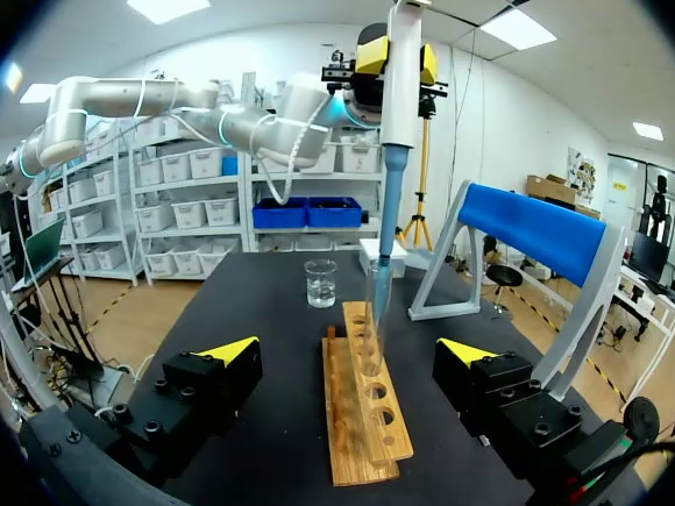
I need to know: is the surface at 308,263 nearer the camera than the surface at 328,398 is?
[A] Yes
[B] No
B
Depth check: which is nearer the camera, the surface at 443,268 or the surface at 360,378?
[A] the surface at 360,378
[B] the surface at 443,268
A
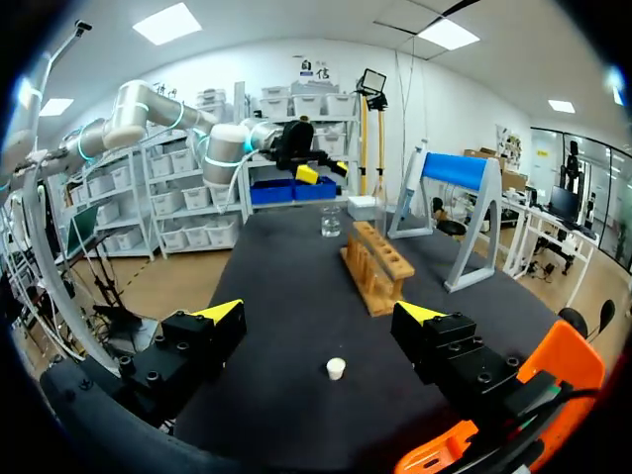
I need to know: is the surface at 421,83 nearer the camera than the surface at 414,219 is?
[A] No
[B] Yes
A
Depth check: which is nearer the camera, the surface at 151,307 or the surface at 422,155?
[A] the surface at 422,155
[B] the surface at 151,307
A
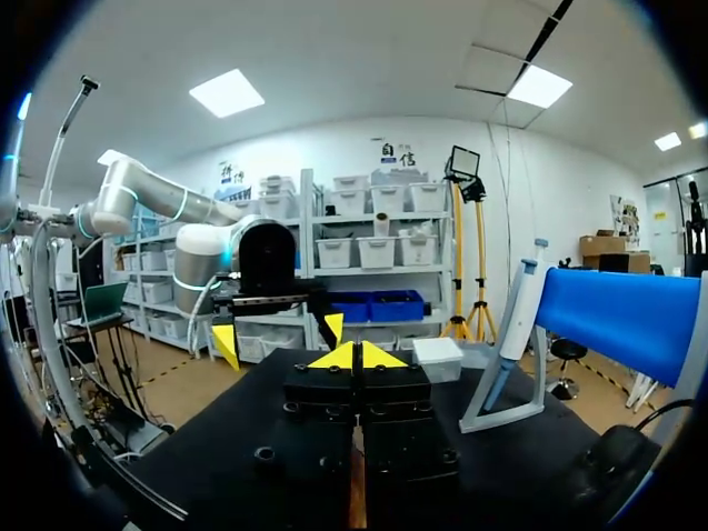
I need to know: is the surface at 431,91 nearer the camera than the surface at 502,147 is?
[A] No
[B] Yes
B
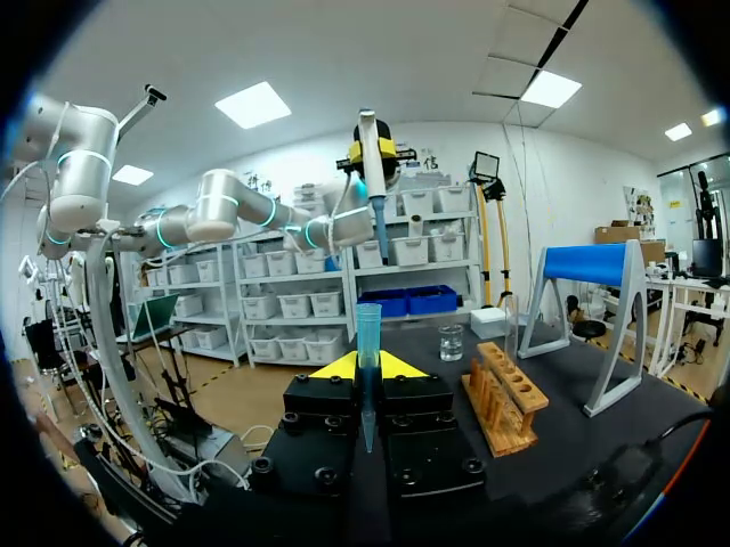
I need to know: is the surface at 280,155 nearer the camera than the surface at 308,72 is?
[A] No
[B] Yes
A
